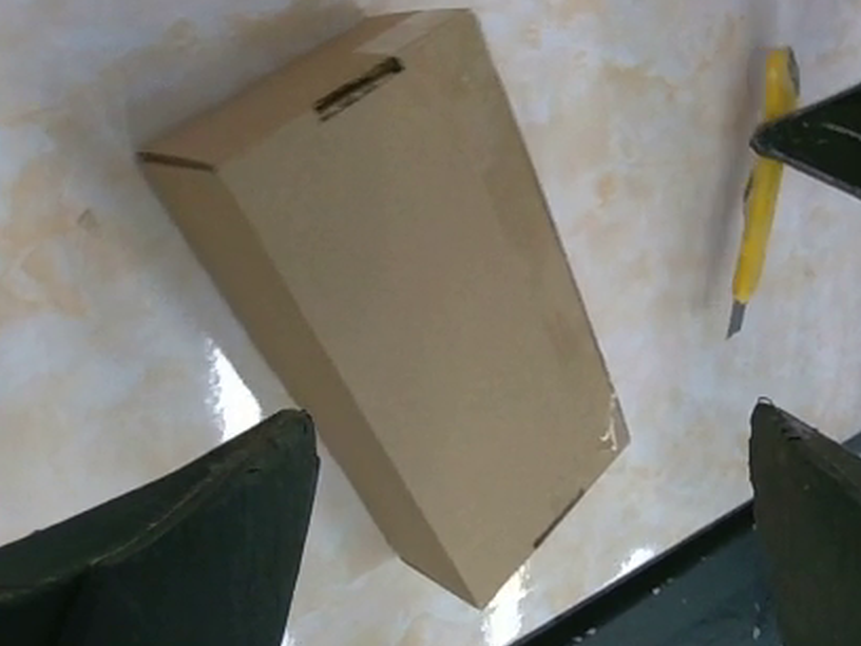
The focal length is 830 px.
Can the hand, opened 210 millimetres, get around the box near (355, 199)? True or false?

true

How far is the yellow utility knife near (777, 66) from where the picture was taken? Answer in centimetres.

I'd say 44.0 centimetres.

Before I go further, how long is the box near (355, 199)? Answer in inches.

7.2 inches or so.

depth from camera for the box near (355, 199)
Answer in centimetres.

22.3 centimetres, roughly.

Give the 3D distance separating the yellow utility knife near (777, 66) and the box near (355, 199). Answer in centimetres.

Just about 30.2 centimetres.

